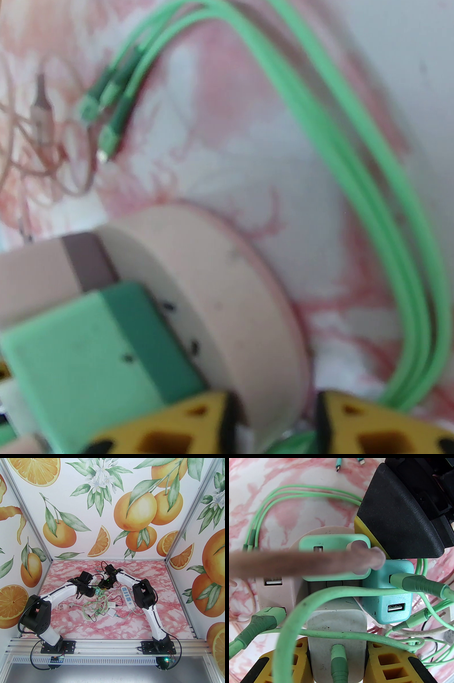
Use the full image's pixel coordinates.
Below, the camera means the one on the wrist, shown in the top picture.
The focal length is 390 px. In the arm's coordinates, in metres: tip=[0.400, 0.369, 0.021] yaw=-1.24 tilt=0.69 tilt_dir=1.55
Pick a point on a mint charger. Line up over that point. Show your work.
Mint charger: at (88, 358)
Where the gripper would land: (330, 372)
Gap right in the picture ~ -0.037 m
Gap up in the picture ~ 0.017 m
Picture right, in the arm's axes = (cos(yaw), sin(yaw)) = (cos(-1.24), sin(-1.24)) = (0.325, -0.946)
Picture up, in the arm's axes = (-sin(yaw), cos(yaw)) = (0.946, 0.325)
Move = gap right * picture right + gap up * picture up = -0.037 * (0.325, -0.946) + 0.017 * (0.946, 0.325) = (0.004, 0.041) m
Target = tip + move = (0.400, 0.369) + (0.004, 0.041) = (0.404, 0.410) m
Distance to move = sqrt(0.004**2 + 0.041**2) = 0.041 m
Lined up before moving (within 0.02 m)? 0.041 >= 0.02, so no
